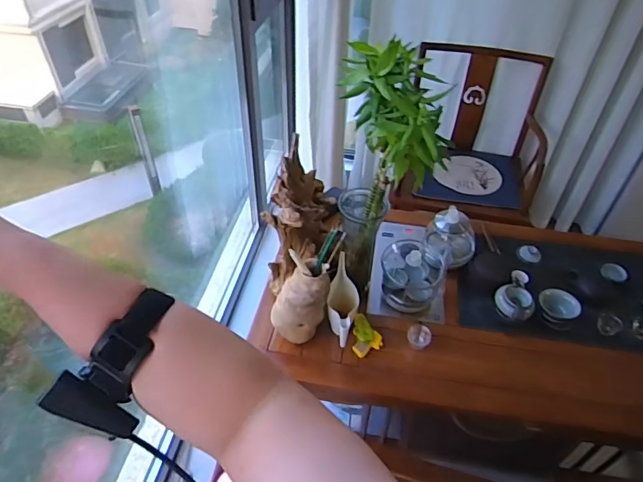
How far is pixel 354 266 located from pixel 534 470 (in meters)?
0.80

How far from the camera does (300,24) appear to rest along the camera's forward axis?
1.42m

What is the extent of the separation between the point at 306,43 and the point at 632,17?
127.0 centimetres

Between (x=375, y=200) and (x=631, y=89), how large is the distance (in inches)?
56.33

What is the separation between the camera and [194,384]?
13.79 inches

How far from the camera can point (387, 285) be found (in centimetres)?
118.7

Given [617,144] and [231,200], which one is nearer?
[617,144]

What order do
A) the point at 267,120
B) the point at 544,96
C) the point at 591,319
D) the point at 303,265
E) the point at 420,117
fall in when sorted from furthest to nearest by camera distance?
the point at 267,120 > the point at 544,96 > the point at 591,319 > the point at 303,265 > the point at 420,117

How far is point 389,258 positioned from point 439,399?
0.36 metres

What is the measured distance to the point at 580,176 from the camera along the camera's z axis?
2.02m

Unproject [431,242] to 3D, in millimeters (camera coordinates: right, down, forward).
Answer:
(302, 4, 1253)

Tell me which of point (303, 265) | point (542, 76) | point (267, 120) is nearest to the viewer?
point (303, 265)

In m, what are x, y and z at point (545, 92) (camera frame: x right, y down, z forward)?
(0.969, -0.642, 1.969)

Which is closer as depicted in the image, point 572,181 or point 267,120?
point 572,181

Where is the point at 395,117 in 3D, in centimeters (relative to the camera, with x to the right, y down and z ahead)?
(14.1, -23.5, 87.3)

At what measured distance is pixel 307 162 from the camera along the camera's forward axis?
162.2 cm

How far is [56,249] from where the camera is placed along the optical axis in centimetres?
34.9

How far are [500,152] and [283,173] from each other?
4.448ft

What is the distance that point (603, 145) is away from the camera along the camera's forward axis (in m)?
1.90

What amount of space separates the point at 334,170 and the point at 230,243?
0.59m

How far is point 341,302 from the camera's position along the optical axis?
43.58 inches

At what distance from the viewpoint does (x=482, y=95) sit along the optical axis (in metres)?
1.90

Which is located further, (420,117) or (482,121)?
(482,121)
